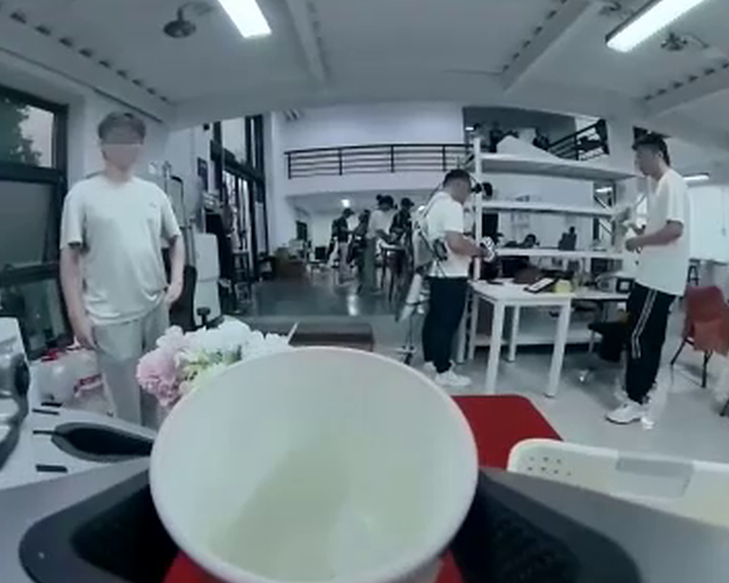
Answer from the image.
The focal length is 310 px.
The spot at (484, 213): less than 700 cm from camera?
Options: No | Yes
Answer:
Yes
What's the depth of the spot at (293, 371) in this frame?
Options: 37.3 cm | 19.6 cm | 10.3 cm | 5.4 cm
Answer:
10.3 cm
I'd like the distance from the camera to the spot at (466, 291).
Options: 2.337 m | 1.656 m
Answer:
2.337 m
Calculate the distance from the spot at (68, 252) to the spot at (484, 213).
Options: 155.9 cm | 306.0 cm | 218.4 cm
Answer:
306.0 cm
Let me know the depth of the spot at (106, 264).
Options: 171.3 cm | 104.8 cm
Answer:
104.8 cm
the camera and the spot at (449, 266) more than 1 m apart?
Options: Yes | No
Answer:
Yes
